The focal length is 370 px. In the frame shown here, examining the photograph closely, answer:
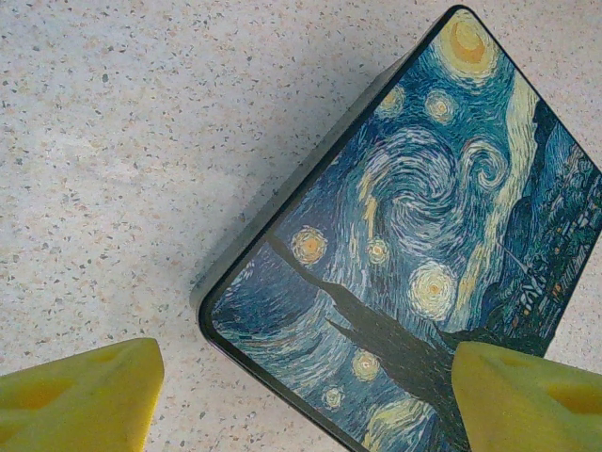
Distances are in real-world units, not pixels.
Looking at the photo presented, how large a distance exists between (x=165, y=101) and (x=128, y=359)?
19.8cm

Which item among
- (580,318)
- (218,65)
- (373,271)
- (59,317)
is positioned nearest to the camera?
(373,271)

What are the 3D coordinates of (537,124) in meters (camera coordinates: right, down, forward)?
(0.152, -0.065, 0.233)

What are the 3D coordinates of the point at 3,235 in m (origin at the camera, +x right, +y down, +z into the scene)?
(-0.162, 0.006, 0.197)

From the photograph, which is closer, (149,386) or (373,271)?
(149,386)

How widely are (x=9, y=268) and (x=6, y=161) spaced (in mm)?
59

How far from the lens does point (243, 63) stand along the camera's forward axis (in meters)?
0.256

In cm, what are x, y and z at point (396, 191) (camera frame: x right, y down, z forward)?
(4.9, -1.7, 18.8)

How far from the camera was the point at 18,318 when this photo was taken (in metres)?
0.196

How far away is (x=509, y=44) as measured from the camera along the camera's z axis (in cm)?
35.9

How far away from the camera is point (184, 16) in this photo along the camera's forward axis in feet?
0.803

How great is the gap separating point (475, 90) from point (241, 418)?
249mm

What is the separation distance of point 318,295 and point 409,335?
54mm

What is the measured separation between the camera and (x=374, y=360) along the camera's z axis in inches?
6.88

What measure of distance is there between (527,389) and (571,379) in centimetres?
1.2

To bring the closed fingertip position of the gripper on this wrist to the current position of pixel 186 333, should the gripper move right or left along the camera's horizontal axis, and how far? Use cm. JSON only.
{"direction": "left", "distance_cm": 7.2}

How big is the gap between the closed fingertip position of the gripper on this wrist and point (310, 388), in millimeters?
79

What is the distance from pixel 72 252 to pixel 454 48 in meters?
0.252

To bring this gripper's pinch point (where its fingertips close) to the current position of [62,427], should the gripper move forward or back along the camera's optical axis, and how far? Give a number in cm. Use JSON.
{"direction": "back", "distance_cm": 3.5}

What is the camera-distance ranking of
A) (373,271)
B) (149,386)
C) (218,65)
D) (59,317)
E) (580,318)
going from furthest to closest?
(580,318), (218,65), (59,317), (373,271), (149,386)

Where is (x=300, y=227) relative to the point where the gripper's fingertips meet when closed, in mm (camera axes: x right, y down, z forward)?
(-1, -33, 75)

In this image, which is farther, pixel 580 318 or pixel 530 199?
pixel 580 318

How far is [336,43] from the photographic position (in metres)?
0.286

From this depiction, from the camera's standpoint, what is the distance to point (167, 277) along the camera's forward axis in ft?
0.740

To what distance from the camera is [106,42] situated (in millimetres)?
226

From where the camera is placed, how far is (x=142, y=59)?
0.232 meters
